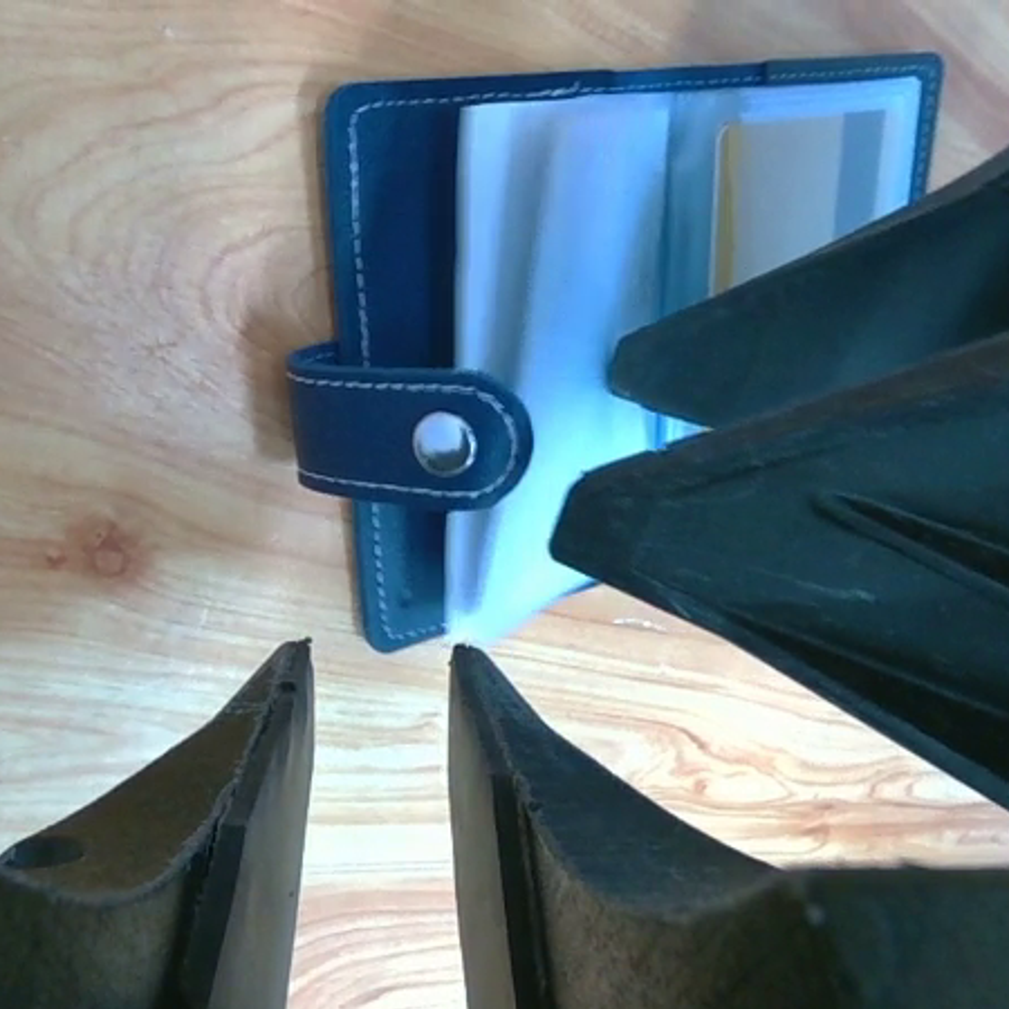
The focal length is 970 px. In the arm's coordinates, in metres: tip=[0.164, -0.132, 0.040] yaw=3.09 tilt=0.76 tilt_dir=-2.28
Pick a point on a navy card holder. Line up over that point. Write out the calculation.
Navy card holder: pixel (413, 431)
Going straight down, the gripper lands at: (276, 584)
Offset right in the picture ≈ 0.009 m
Offset up in the picture ≈ 0.034 m
Picture right, in the arm's axes = (cos(yaw), sin(yaw)) = (cos(3.09), sin(3.09)) = (-0.999, 0.052)
Picture up, in the arm's axes = (-sin(yaw), cos(yaw)) = (-0.052, -0.999)
Move = offset right * picture right + offset up * picture up = 0.009 * (-0.999, 0.052) + 0.034 * (-0.052, -0.999) = (-0.011, -0.033) m
Goal = tip + move = (0.164, -0.132) + (-0.011, -0.033) = (0.153, -0.165) m
Length of the move = sqrt((-0.011)^2 + (-0.033)^2) = 0.035 m
Lined up before moving (within 0.02 m)? 0.035 >= 0.02, so no
